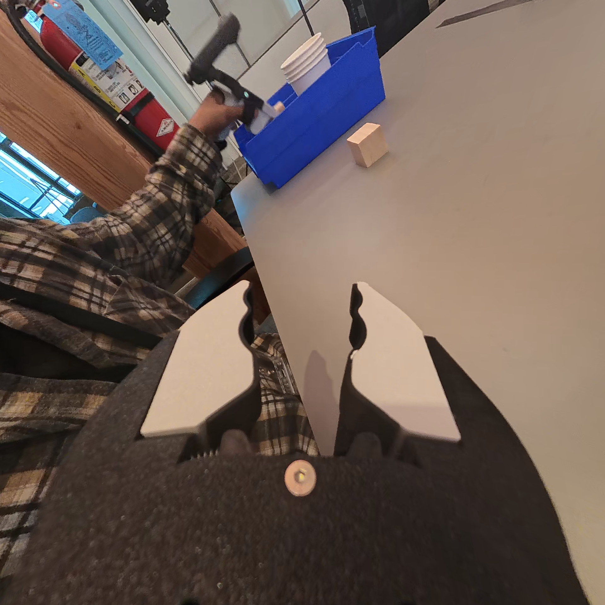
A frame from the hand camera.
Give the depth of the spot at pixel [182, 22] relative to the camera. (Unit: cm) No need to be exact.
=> 350cm.
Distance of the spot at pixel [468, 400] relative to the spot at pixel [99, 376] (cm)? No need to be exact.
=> 31cm.
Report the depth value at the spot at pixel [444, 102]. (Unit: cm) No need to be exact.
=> 37cm.
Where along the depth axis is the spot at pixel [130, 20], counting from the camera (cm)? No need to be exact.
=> 319cm.
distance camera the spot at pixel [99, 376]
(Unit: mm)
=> 251mm.
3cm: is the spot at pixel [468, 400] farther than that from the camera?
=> Yes.
